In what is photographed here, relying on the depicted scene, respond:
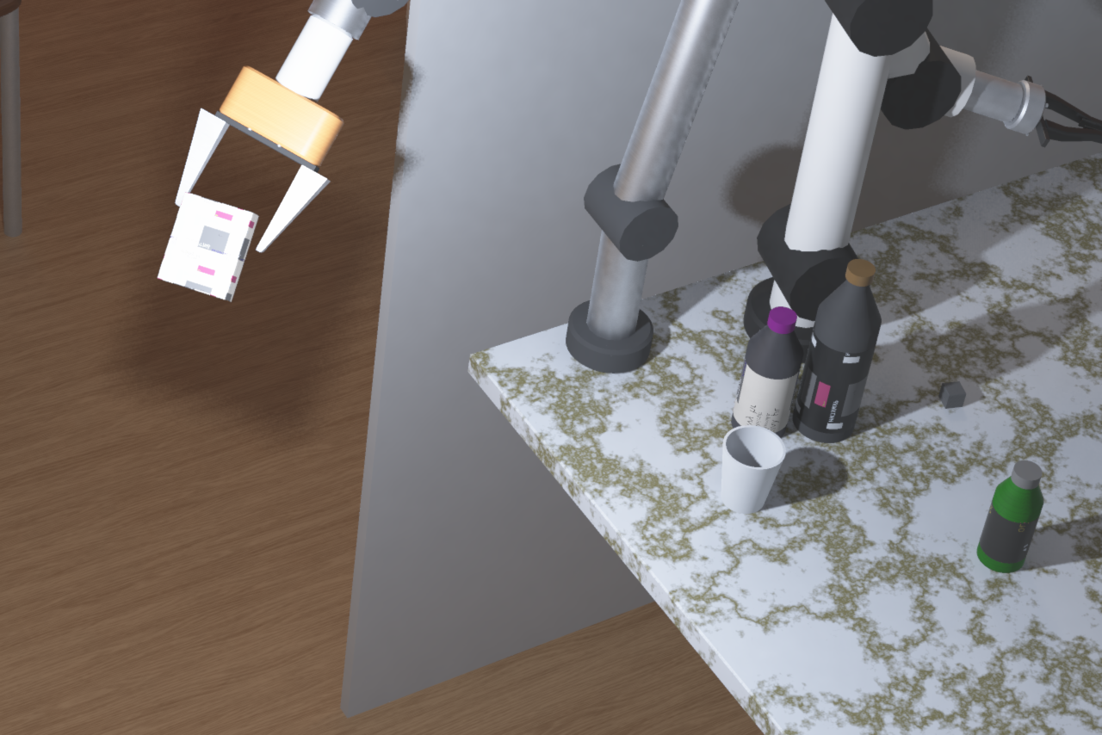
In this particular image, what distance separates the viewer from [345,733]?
145.32 inches

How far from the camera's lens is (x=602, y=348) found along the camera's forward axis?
3.08 metres

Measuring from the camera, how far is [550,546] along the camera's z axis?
146.17 inches

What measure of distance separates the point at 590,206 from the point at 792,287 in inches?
9.87

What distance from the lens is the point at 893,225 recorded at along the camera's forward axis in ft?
11.03

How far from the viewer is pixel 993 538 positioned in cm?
291.5

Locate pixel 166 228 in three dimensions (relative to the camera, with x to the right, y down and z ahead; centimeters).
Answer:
(-61.3, -22.2, 442.1)

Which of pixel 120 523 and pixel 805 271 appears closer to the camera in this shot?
pixel 805 271

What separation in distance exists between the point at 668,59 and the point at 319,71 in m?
0.39

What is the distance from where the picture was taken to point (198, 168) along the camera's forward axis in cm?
272.1

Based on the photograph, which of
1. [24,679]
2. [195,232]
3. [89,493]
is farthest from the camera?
[89,493]

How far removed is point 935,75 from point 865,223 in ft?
2.08

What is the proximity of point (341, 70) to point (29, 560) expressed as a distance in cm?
127.1

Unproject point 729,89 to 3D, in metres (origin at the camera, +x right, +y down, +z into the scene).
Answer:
(0.213, -0.331, 3.308)

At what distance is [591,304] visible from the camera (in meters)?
3.08

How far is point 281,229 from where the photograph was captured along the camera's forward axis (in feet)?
8.88

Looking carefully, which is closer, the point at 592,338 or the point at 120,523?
the point at 592,338
